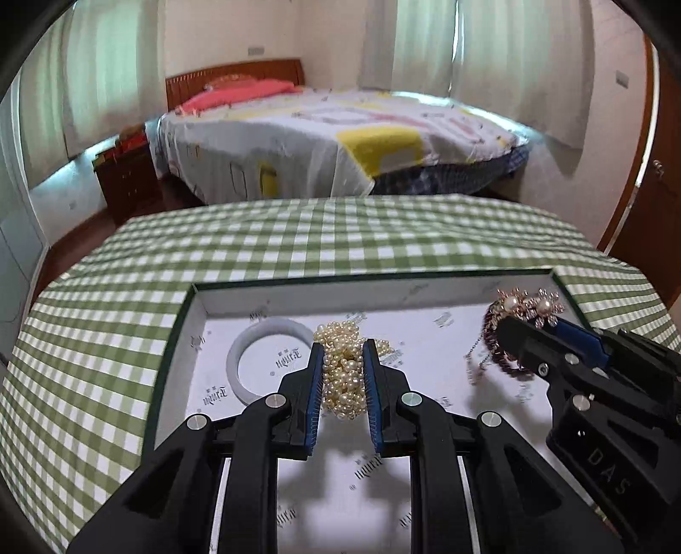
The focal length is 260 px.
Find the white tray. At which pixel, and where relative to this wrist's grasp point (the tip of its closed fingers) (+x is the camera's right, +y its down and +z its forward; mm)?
(200, 307), offset (-114, -17, 55)

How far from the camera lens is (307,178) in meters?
0.455

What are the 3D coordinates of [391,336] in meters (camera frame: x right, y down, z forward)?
(0.035, 0.038, 0.190)

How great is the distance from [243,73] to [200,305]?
253.0 cm

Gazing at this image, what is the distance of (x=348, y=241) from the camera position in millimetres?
275

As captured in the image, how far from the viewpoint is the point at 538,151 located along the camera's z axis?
1.085m

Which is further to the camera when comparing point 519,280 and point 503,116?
point 503,116

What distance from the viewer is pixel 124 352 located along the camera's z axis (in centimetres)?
16.6

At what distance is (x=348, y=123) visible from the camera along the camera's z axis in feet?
1.536

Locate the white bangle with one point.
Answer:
[266, 362]

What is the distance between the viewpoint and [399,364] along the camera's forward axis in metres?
0.173

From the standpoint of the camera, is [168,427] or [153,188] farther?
[153,188]

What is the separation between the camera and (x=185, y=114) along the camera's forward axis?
4.112ft

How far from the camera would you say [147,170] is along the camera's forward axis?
133.0 cm

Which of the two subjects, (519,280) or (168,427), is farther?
(519,280)

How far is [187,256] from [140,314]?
8.7 centimetres

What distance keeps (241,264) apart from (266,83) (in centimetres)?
206.8

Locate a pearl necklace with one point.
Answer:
(345, 367)

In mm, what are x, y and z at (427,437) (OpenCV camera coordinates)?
(23, 42, 61)

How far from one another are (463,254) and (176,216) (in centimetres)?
44.1
